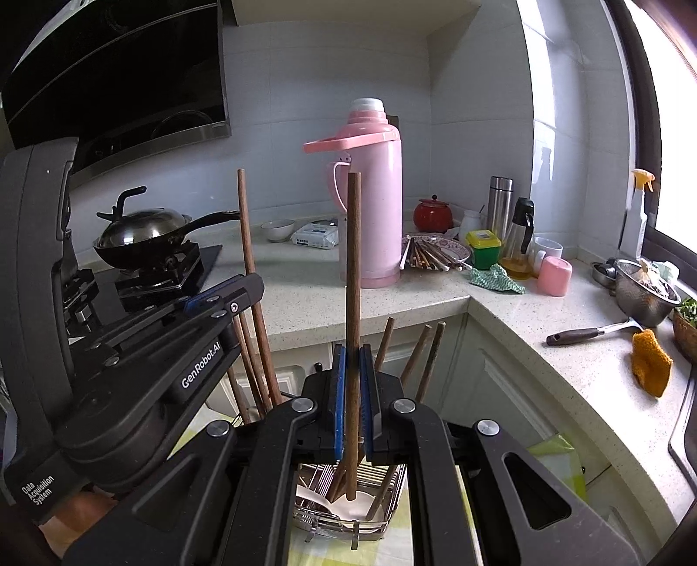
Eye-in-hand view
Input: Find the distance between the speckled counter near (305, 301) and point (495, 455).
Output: ~47.2 cm.
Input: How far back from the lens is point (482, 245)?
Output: ~57.0 cm.
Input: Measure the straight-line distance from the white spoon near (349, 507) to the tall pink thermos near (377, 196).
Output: ~47.0 cm.
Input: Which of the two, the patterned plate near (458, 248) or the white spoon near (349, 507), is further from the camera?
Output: The patterned plate.
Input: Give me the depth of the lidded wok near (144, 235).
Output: ~48.6 cm.
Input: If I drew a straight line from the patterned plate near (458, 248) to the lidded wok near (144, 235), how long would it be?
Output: ~76.9 cm.
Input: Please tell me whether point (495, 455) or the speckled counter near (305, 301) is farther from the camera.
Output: The speckled counter near (305, 301).
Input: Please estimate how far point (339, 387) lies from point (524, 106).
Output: ~75.5 cm.
